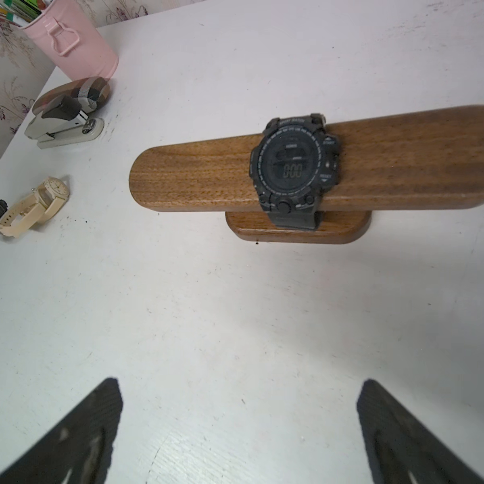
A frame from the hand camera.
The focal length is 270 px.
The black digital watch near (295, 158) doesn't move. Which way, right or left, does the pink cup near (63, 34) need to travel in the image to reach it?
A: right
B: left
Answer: A: right
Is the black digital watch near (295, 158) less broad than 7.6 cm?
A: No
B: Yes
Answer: B: Yes
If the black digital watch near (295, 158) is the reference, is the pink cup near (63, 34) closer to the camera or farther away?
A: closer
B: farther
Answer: B: farther
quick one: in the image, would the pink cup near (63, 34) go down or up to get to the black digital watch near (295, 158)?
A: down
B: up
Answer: A: down
